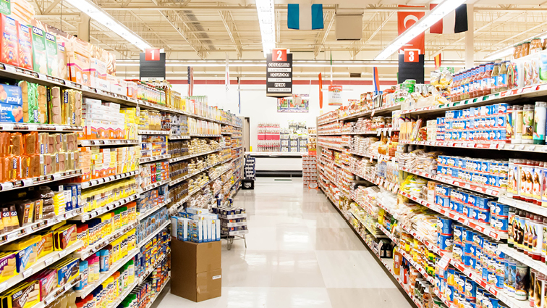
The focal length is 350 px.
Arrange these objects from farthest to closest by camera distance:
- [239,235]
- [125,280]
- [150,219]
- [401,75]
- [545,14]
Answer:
[545,14] > [401,75] > [239,235] > [150,219] > [125,280]

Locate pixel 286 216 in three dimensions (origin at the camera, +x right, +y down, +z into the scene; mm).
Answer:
(313, 1537, 8562)

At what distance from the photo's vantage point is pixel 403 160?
4359 mm

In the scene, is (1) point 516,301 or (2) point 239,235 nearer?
(1) point 516,301

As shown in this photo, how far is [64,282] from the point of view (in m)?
2.34

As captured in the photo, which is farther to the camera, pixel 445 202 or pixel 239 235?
pixel 239 235

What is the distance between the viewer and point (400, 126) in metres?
4.45

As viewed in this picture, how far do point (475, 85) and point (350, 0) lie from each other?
5.76 m

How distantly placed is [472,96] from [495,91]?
0.26 meters

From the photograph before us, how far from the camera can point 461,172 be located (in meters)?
3.08

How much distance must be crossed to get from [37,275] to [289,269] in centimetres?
359

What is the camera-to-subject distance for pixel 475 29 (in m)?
14.0

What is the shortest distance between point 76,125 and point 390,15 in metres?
10.9

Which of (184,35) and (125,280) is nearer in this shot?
(125,280)

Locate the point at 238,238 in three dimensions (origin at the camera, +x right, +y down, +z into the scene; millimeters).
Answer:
(-653, 1575, 6449)

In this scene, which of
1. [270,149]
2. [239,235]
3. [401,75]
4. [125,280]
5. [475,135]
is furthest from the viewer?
[270,149]

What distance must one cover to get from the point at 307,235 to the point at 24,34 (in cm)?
586

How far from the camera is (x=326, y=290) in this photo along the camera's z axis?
14.6 feet

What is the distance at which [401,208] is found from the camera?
437 centimetres

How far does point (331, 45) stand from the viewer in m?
16.8

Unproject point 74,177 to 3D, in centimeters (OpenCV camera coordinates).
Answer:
(-144, 17, 252)

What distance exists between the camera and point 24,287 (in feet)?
6.50

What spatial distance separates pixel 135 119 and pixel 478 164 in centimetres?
319
